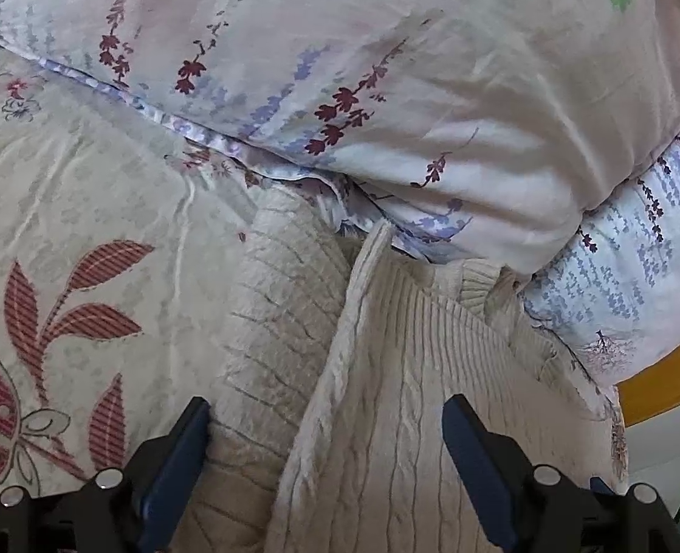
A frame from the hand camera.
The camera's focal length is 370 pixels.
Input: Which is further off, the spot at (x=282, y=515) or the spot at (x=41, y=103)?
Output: spot at (x=41, y=103)
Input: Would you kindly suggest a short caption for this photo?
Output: Knitted garment beside floral pillows
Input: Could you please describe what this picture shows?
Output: A beige cable-knit garment lies on a cream bedspread with a red leaf pattern, next to floral pillows, with dark gripper fingers at the bottom of the view.
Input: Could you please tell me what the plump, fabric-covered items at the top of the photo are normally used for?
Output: They are normally used to support the head while resting or sleeping.
